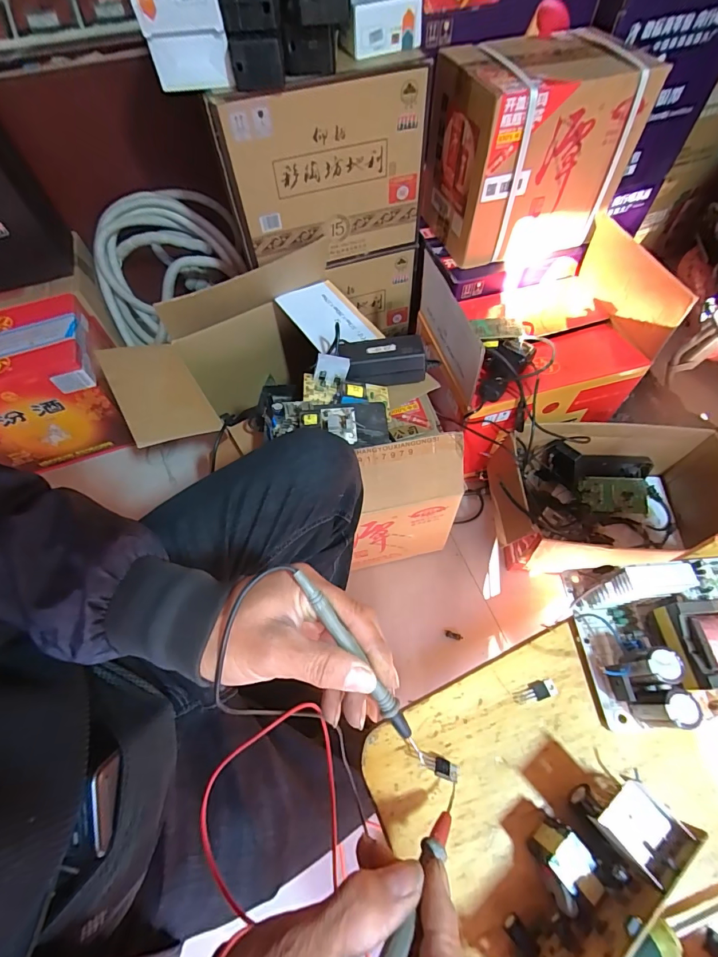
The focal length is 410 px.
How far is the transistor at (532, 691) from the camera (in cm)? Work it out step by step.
Edges: (513, 700), (555, 685)
Real size ≈ 3.1 cm
Size in pixels = √((555 - 513)² + (700 - 685)²) = 45 px
Distance = focal length · real size / size in pixels = 410 · 3.1 / 45 = 28.2 cm
